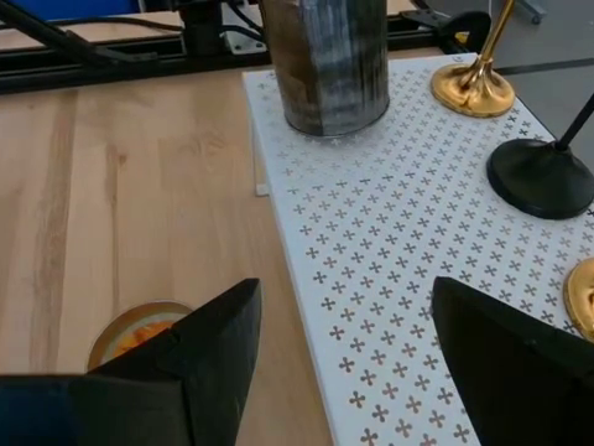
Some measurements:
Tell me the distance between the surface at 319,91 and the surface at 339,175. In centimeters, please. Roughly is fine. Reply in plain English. I'd say 5 centimetres.
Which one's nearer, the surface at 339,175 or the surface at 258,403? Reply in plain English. The surface at 339,175, it seems.
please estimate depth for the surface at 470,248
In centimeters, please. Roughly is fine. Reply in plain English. Estimated at 23 centimetres.
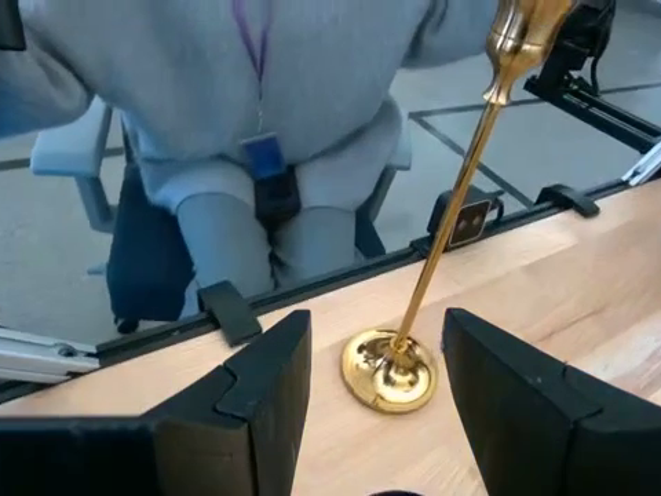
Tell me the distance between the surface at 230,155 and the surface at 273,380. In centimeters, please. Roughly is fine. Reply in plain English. I'd say 71 centimetres.
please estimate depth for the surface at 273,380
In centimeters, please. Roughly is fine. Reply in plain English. Estimated at 7 centimetres.
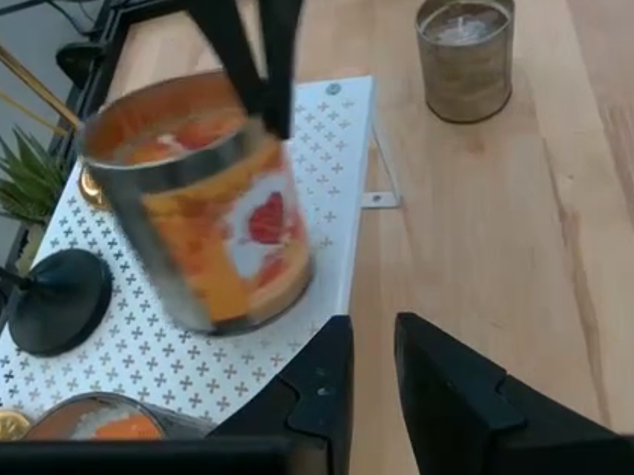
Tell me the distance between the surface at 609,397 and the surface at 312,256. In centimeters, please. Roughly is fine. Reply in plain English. I'd say 21 centimetres.
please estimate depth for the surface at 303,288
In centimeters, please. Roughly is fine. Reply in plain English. Estimated at 25 centimetres.
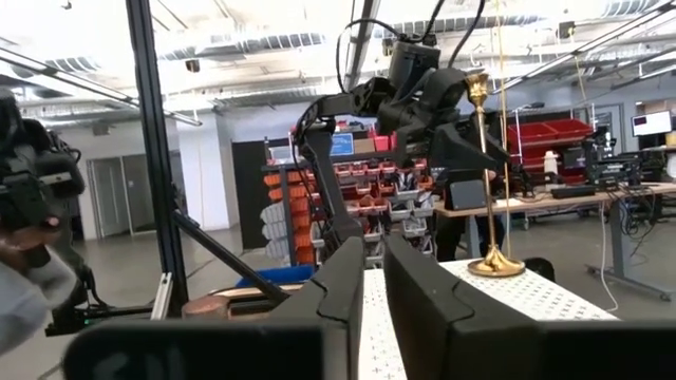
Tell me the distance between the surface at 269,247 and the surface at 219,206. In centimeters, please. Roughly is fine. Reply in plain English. I'd say 235 centimetres.
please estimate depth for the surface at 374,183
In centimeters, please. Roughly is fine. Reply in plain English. Estimated at 244 centimetres.
